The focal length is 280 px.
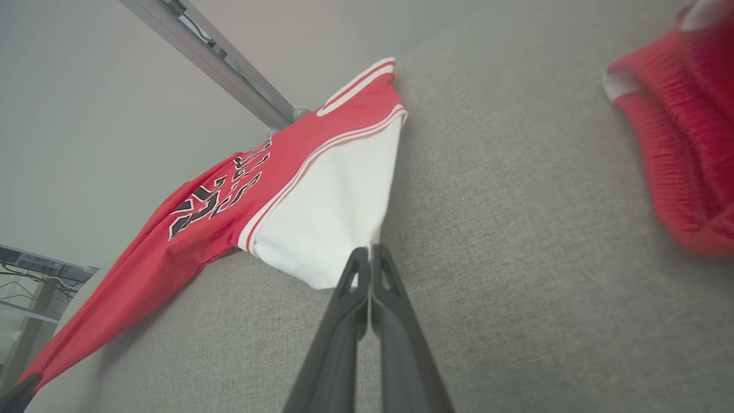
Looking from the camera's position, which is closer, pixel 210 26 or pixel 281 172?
pixel 281 172

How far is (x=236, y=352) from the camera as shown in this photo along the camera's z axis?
18.6 cm

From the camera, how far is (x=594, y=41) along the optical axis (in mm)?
172

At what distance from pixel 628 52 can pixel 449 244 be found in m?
0.150

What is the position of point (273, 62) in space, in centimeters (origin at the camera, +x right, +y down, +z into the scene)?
(-16.6, -25.4, 49.9)

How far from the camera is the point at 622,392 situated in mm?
96

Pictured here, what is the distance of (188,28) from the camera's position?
1.438 ft

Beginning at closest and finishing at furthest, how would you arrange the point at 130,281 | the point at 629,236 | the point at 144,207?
the point at 629,236, the point at 130,281, the point at 144,207

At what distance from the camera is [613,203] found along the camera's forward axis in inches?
4.84

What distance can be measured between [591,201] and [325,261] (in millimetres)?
129

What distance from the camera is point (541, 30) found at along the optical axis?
0.202 m

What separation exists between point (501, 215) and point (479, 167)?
3.4 cm

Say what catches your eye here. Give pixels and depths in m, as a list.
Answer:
- white sleeve (339,212): 0.153 m

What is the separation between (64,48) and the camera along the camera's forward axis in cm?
42.8

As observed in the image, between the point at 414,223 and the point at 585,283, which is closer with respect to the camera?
the point at 585,283

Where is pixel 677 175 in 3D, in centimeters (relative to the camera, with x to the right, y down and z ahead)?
(11.5, -1.1, 10.1)

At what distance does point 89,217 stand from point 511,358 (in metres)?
1.107

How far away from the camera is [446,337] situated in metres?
0.132
